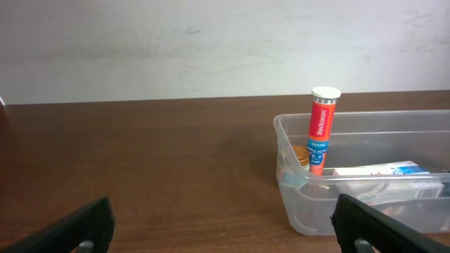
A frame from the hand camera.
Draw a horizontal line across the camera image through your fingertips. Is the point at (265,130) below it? No.
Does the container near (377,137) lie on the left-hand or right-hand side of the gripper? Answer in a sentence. Aligning the TCP with the container near (377,137) requires a shift to the right.
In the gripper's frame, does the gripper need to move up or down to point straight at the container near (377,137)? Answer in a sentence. In the gripper's own frame, the vertical direction toward the container near (377,137) is down.
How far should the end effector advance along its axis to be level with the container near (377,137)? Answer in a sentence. In the pointing direction, the distance still to close between the jaws and the container near (377,137) is 21.6 cm.
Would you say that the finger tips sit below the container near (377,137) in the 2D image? Yes.
